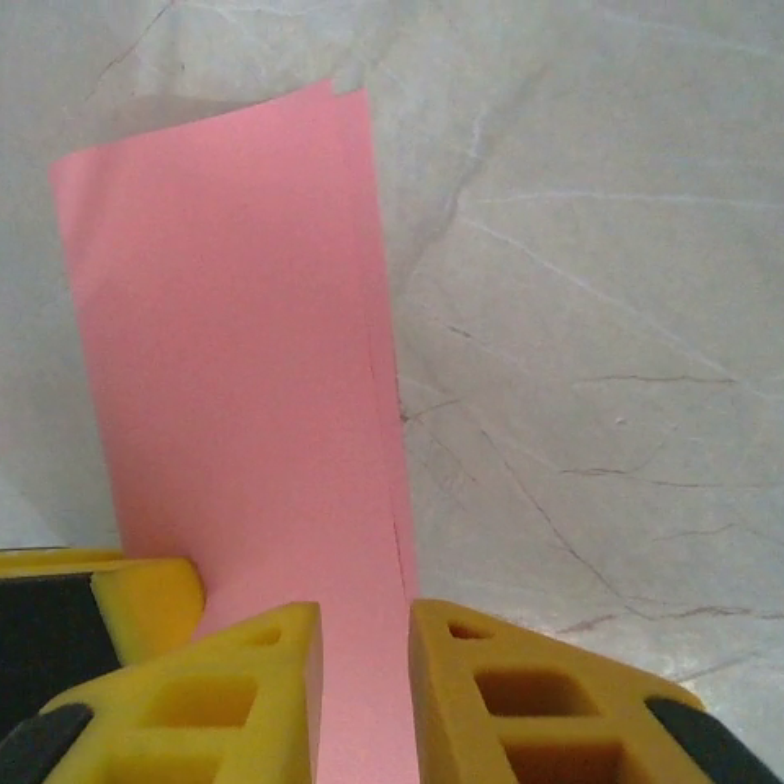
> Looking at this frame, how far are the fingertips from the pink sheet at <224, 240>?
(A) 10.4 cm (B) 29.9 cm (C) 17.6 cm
A
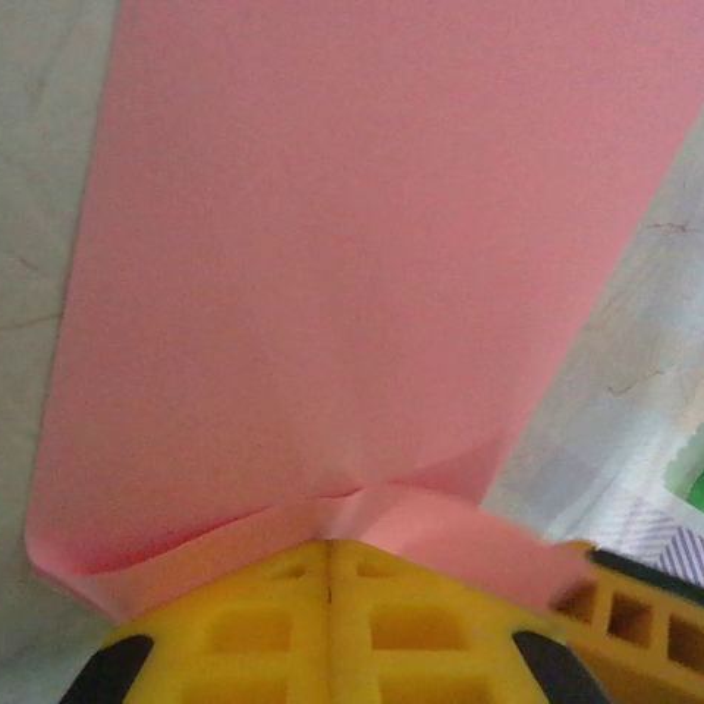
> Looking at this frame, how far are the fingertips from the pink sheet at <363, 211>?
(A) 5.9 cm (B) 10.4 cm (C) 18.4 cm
A
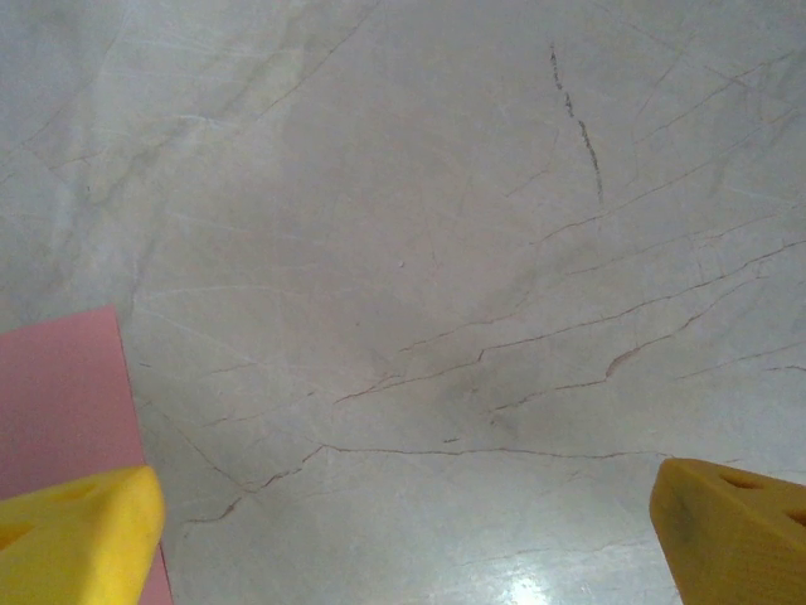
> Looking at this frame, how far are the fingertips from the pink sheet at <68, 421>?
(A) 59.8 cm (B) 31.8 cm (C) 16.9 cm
C
